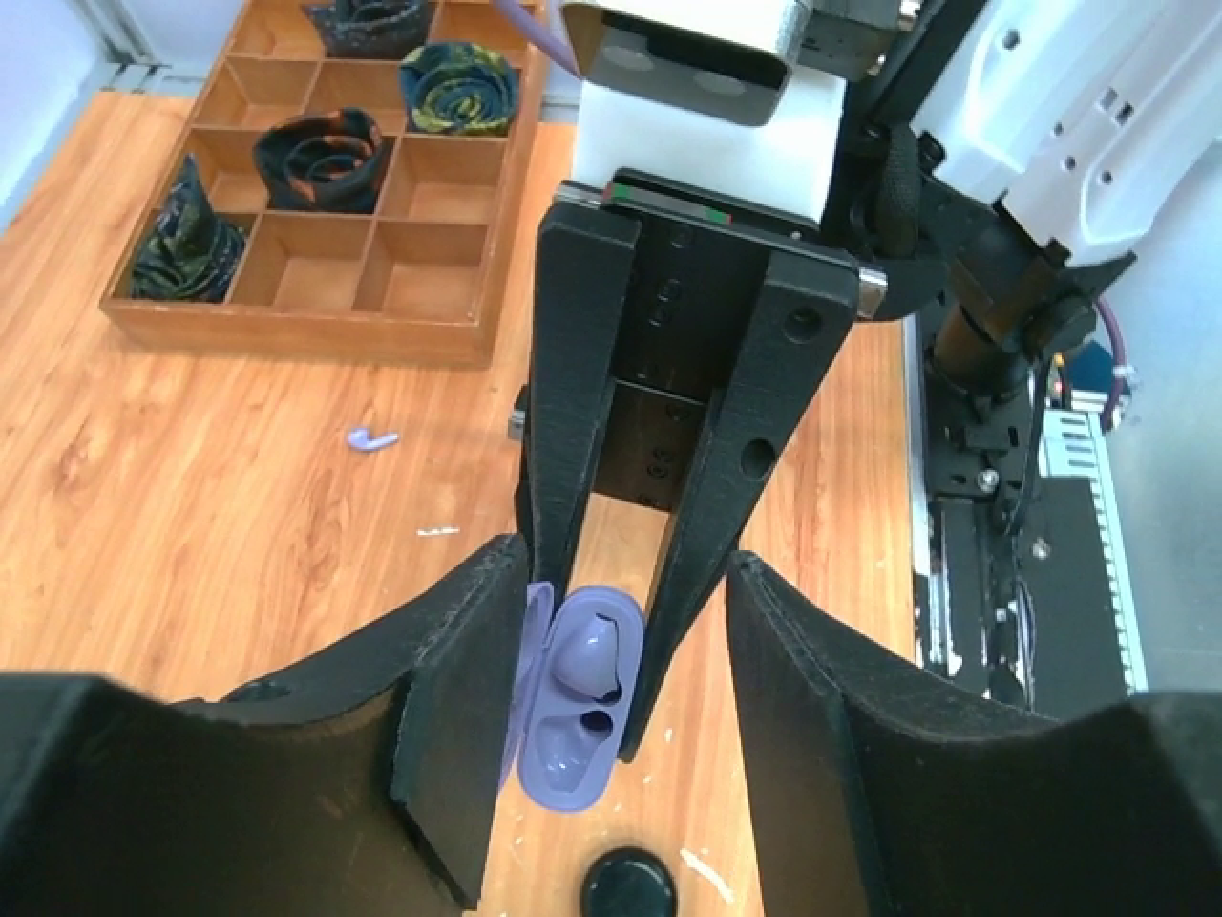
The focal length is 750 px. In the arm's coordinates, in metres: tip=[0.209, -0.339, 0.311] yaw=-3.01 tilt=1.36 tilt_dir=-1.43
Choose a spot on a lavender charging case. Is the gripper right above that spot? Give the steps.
Lavender charging case: at (579, 679)
Spot straight below the gripper: (623, 585)
Error right in the image ~ -0.010 m
Error up in the image ~ -0.020 m
Image right, in the arm's axes = (cos(yaw), sin(yaw)) = (cos(-3.01), sin(-3.01)) = (-0.991, -0.131)
Image up, in the arm's axes = (-sin(yaw), cos(yaw)) = (0.131, -0.991)
Move = error right * image right + error up * image up = -0.010 * (-0.991, -0.131) + (-0.020) * (0.131, -0.991) = (0.007, 0.021) m
Target = tip + move = (0.209, -0.339) + (0.007, 0.021) = (0.216, -0.318) m
Distance to move = sqrt(0.007**2 + 0.021**2) = 0.022 m
Lined up (within 0.02 m)? 0.022 >= 0.02, so no
